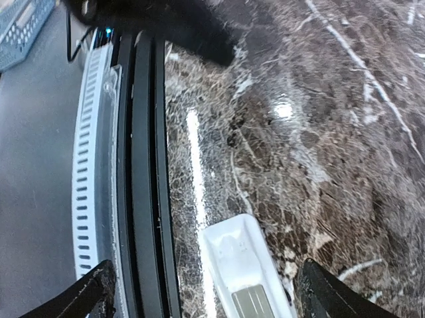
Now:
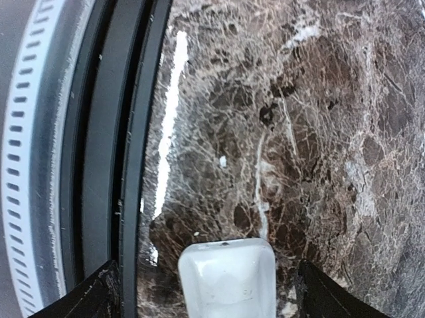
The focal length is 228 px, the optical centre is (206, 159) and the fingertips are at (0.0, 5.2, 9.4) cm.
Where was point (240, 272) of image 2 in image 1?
[234, 232]
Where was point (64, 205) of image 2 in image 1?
[121, 228]
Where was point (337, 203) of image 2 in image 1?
[293, 179]
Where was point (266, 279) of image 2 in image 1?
[254, 236]
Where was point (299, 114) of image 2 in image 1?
[250, 134]
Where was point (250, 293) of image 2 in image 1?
[244, 245]
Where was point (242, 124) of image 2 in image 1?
[219, 151]
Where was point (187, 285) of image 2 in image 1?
[203, 251]
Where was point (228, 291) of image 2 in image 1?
[230, 247]
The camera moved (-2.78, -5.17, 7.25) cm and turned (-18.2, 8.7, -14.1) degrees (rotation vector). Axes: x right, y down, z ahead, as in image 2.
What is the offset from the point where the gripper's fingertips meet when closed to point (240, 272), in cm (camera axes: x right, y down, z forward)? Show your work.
Match in image 1: (234, 232)
Lens distortion: large, but it mostly cancels out here
Without the rotation = (234, 232) rotated by (18.2, -8.7, 14.1) degrees = (190, 158)
Shift in y = 158 - 272 = -114 px
Pixels from centre = 158 - 159 = -1 px
Depth = (focal length × move down - pixels from centre × move ahead) / shift = (228 × (-5.17) - (-1) × 7.25) / (-114) = (-1178.76 - (-7.25)) / (-114) = -1171.51 / (-114) = 10.3 cm
Right of the camera ≈ 1.7 cm
Down from the camera ≈ 5.6 cm
From the fingertips = (right, down, depth) - fingertips = (1.7, 5.6, 10.3) - (0.0, 5.2, 9.4) = (1.7, 0.4, 0.9) cm
Is that point where the fingertips would close? maybe
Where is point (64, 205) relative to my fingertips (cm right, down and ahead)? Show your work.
Match in image 1: (121, 228)
Lens distortion: large, but it mostly cancels out here
Without the rotation = (121, 228) rotated by (18.2, -8.7, 14.1) degrees = (76, 129)
Shift in y = 129 - 205 = -76 px
Pixels from centre = 129 - 159 = -30 px
Depth = (focal length × move down - pixels from centre × move ahead) / shift = (228 × (-5.17) - (-30) × 7.25) / (-76) = (-1178.76 - (-217.5)) / (-76) = -961.26 / (-76) = 12.6 cm
Right of the camera ≈ -9.2 cm
Down from the camera ≈ 3.0 cm
From the fingertips = (right, down, depth) - fingertips = (-9.2, 3.0, 12.6) - (0.0, 5.2, 9.4) = (-9.2, -2.2, 3.2) cm
Is that point where the fingertips would close? no
